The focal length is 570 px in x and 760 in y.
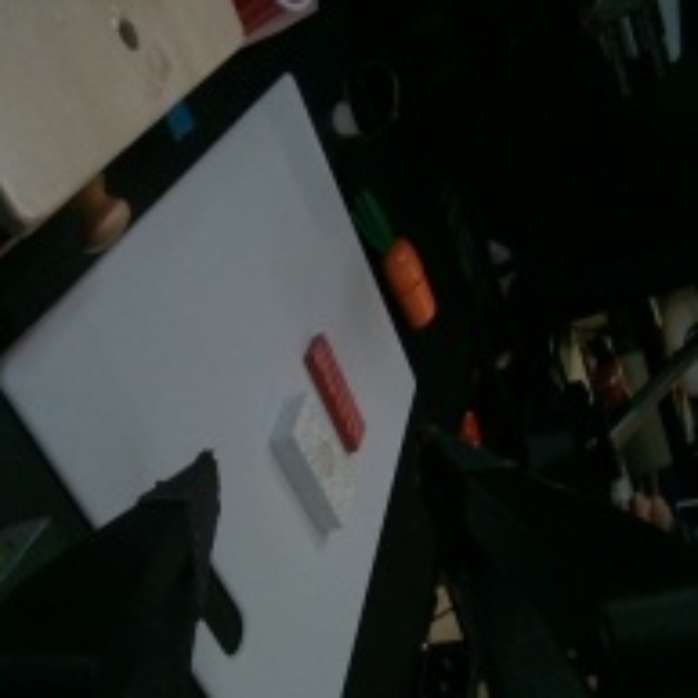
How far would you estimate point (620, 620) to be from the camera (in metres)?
0.074

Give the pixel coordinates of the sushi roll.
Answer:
(309,461)

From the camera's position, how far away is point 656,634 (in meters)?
0.073

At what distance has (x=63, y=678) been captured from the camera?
0.218 ft

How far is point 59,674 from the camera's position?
6.7 cm

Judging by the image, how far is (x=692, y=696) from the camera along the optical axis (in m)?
0.074

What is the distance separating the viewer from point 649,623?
74mm
